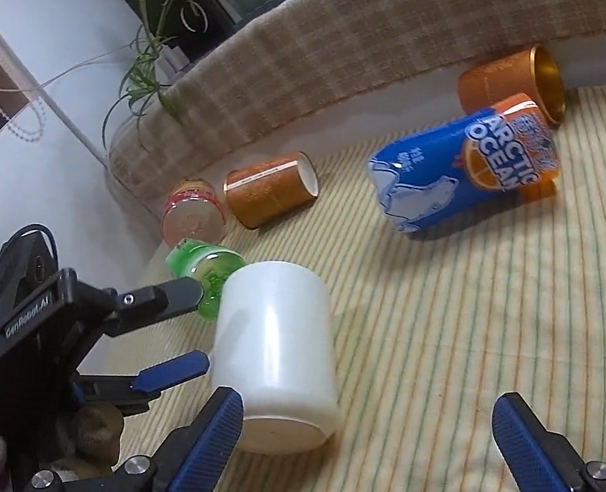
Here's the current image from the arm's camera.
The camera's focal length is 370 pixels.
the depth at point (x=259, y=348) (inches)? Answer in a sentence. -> Point (x=259, y=348) sits 7.1 in from the camera.
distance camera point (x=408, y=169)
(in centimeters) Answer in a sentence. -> Point (x=408, y=169) sits 22.4 cm from the camera.
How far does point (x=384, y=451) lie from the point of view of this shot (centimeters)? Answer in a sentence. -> The camera is separated from point (x=384, y=451) by 16.6 cm.
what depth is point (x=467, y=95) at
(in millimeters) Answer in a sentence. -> The camera sees point (x=467, y=95) at a depth of 287 mm.
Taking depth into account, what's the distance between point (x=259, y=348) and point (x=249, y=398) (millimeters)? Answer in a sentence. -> A string stretched from point (x=259, y=348) to point (x=249, y=398) would measure 28 mm.
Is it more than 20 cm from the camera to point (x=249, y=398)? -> no
